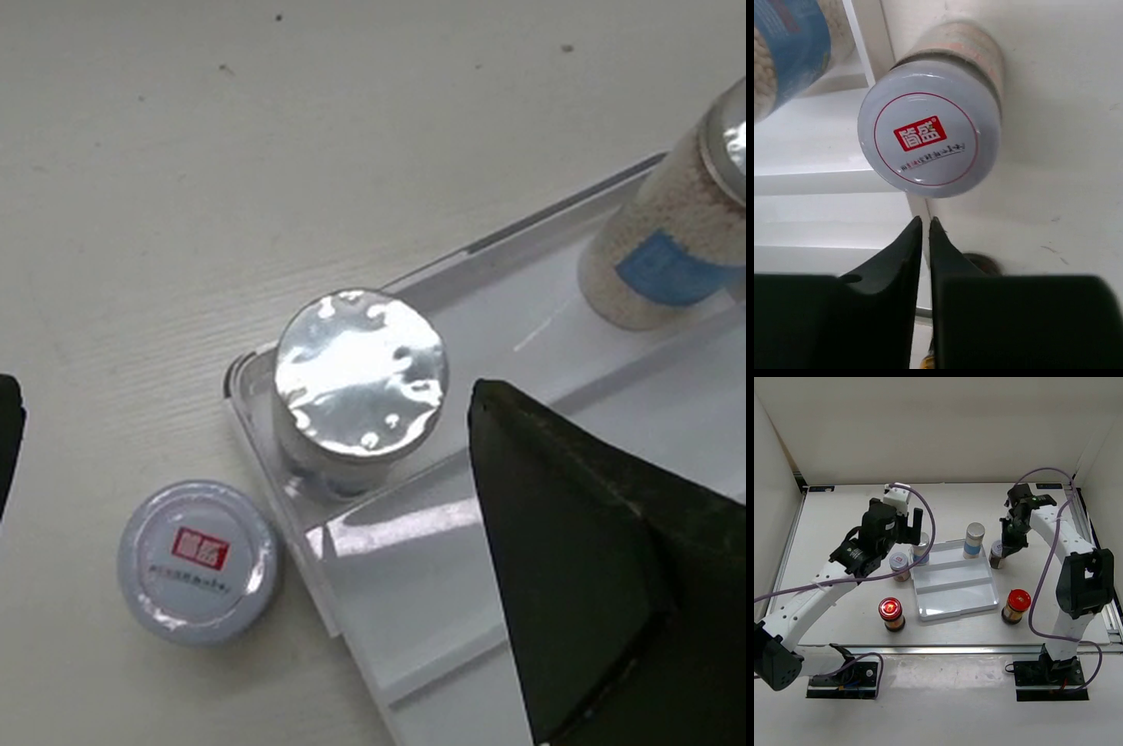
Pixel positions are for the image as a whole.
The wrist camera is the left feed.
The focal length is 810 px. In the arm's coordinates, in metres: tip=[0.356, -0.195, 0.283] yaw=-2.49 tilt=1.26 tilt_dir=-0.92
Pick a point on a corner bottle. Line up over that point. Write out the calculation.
Corner bottle: pixel (363, 381)
Spot straight below the gripper: (259, 514)
Gap right in the image ≈ 0.034 m
Gap up in the image ≈ 0.033 m
Image right, in the arm's axes = (cos(yaw), sin(yaw)) = (cos(-2.49), sin(-2.49)) = (-0.795, -0.606)
Image up, in the arm's axes = (-sin(yaw), cos(yaw)) = (0.606, -0.795)
Move = gap right · image right + gap up · image up = 0.034 · (-0.795, -0.606) + 0.033 · (0.606, -0.795) = (-0.007, -0.047) m
Goal = tip + move = (0.356, -0.195) + (-0.007, -0.047) = (0.349, -0.242) m
Length of the move = √((-0.007)² + (-0.047)²) = 0.048 m
Lined up before the move (within 0.02 m)? 0.048 ≥ 0.02, so no
